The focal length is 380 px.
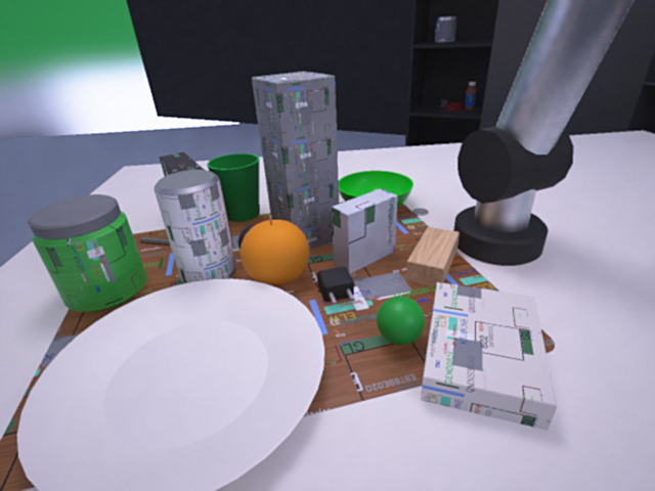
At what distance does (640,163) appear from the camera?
0.717m

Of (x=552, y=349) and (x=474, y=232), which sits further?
(x=474, y=232)

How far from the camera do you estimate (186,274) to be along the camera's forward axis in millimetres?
423

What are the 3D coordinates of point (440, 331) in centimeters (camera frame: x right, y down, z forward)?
(9.5, 7.3, 31.8)

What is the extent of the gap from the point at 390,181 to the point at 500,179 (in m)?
0.245

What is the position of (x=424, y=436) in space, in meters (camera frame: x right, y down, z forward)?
(0.069, 0.135, 0.269)

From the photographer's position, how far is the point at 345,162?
0.808 m

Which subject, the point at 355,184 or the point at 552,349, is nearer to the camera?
the point at 552,349

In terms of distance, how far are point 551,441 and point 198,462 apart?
239 millimetres

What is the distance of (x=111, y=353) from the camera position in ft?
1.120

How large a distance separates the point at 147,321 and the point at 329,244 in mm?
236

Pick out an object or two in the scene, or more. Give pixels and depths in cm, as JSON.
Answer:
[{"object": "plate", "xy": [173, 391], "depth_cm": 30.8}, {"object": "can", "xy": [197, 225], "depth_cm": 39.2}, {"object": "box", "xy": [363, 229], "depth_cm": 43.1}, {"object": "bowl", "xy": [375, 182], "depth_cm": 63.6}]

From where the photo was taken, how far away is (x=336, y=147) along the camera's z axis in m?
0.454

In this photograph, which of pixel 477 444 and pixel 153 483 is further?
pixel 477 444

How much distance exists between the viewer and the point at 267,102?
0.420 m

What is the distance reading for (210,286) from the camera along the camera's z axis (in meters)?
0.408

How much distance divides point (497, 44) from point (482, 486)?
3.600ft

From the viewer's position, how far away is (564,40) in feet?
1.050
